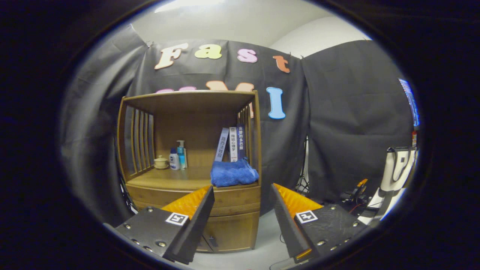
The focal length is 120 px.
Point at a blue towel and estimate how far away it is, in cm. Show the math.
Pixel: (230, 173)
Endpoints: (210, 175), (256, 169)
Size in pixels = sqrt((256 - 210)**2 + (175 - 169)**2) = 46 px
Real size ~ 16.3 cm
Distance = focal length * real size / size in pixels = 120 * 16.3 / 46 = 42.5 cm
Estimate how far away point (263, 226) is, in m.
0.836
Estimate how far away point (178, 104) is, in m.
0.485
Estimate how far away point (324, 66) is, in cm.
80.3
